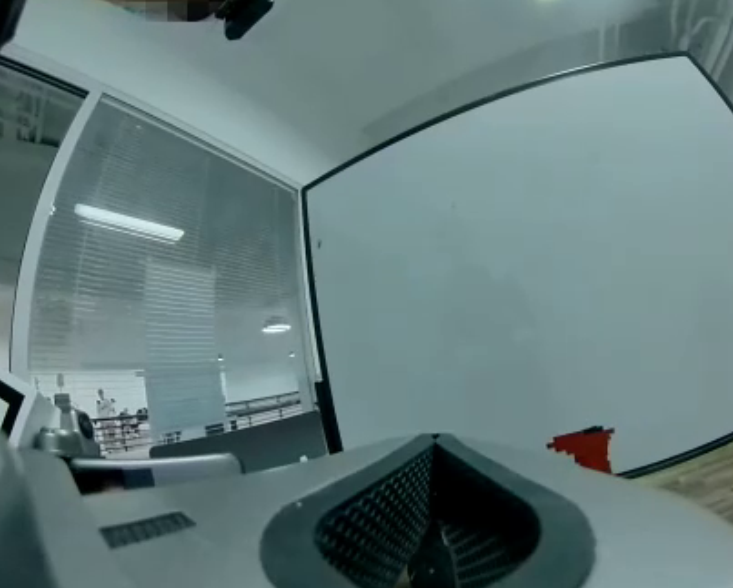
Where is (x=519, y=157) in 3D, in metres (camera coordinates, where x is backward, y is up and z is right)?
(-0.457, 0.278, 0.288)

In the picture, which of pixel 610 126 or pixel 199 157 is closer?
pixel 610 126

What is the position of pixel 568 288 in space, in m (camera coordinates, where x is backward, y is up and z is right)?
(-0.372, 0.012, 0.328)

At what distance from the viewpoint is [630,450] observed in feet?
0.871

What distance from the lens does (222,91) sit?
134.6 centimetres

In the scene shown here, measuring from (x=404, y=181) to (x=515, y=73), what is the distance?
1.698 m

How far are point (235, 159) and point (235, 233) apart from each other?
0.491 m

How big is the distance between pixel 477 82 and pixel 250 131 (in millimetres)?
1513

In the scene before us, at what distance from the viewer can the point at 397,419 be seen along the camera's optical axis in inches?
20.39

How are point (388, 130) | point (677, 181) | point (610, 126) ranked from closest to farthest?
1. point (677, 181)
2. point (610, 126)
3. point (388, 130)

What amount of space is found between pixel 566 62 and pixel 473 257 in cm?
200.3

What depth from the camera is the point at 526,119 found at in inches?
18.03

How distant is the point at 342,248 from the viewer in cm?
67.6

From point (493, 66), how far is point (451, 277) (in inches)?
78.15

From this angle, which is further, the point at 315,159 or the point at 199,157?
the point at 315,159

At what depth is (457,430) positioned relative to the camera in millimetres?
443

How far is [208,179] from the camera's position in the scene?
1401 millimetres

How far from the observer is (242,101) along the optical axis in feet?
4.650

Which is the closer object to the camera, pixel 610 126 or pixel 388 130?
pixel 610 126

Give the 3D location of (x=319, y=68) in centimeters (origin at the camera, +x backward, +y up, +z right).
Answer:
(-140.4, 130.7, -34.1)

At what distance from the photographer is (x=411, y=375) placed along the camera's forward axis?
51.5cm

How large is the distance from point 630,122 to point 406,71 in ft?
5.391

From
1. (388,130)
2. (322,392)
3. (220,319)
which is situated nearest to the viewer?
(322,392)
